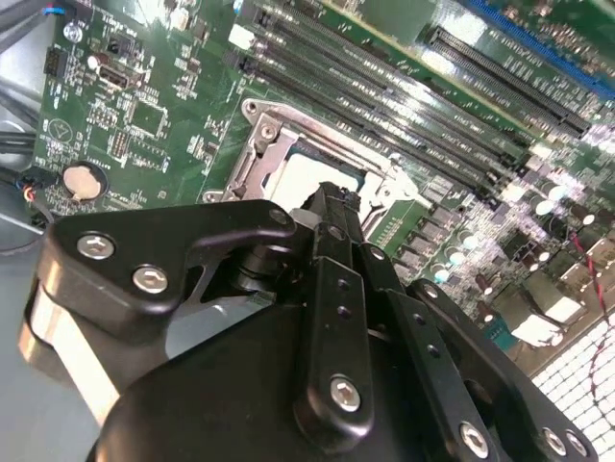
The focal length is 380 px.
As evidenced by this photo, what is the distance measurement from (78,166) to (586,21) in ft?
0.745

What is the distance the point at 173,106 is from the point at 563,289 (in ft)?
0.756

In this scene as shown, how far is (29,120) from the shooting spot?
0.679 ft

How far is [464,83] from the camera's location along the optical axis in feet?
0.581

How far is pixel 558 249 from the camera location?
220 mm

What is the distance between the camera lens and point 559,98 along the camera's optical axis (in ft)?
0.595

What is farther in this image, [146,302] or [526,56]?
[526,56]

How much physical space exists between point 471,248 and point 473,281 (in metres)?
0.031

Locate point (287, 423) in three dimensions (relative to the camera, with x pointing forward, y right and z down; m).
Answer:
(0.061, -0.003, 0.031)

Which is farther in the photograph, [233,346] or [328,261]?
[328,261]

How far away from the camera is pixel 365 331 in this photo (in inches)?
3.14

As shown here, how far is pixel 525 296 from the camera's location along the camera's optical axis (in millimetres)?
223

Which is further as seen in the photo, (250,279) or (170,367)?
(250,279)

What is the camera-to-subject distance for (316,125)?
0.625 ft

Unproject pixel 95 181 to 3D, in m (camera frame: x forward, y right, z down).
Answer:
(0.204, -0.113, -0.026)

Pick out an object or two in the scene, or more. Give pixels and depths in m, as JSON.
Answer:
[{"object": "pale chip", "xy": [303, 178], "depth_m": 0.197}]

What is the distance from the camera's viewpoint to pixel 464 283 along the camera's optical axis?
23.5 centimetres

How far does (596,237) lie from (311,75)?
0.568 feet
